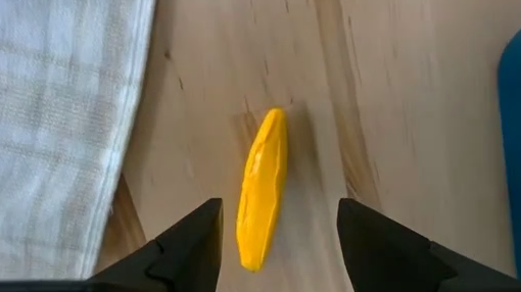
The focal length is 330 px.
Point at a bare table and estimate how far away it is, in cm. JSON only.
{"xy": [336, 74], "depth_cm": 13.0}
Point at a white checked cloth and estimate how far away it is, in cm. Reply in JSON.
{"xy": [30, 104], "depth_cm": 12.4}
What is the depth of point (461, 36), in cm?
12.9
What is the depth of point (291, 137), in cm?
13.5
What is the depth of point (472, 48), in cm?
13.0
